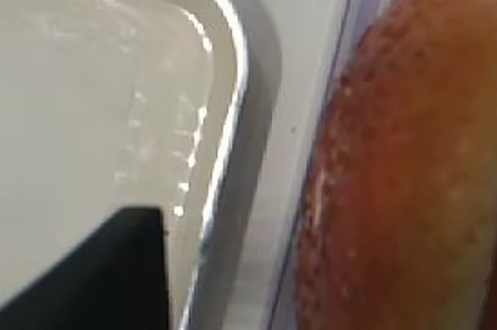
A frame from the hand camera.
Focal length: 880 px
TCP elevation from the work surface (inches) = 5
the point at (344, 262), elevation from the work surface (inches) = 4
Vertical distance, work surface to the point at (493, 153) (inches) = 4
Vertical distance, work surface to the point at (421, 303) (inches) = 4
